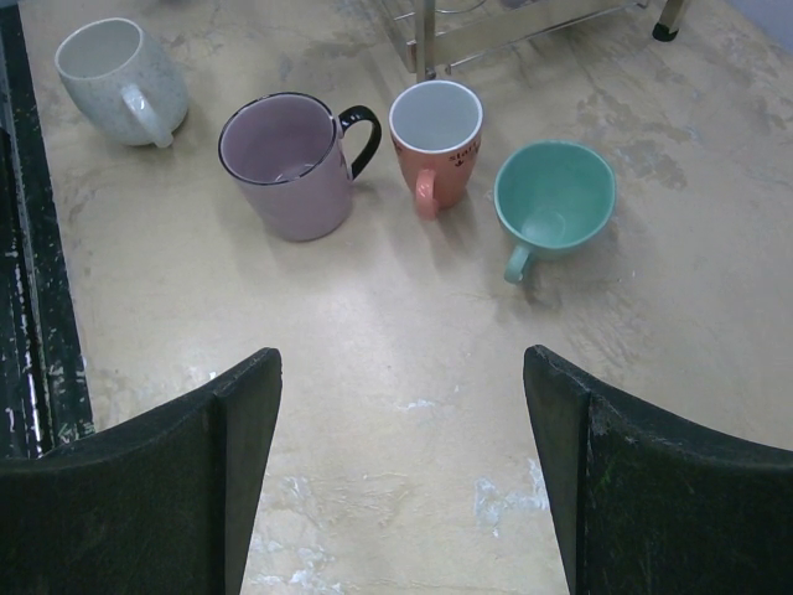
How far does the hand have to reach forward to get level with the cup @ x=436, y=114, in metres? Looks like 0.269 metres.
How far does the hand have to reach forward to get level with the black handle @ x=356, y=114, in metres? Looks like 0.264 metres.
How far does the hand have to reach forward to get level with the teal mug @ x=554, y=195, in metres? Looks like 0.233 metres.
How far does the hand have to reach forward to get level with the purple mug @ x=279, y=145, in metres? Looks like 0.277 metres.
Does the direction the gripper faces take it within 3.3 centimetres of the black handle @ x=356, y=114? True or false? False.
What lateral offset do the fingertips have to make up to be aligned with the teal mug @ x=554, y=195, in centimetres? My estimate is 12.2 centimetres right.
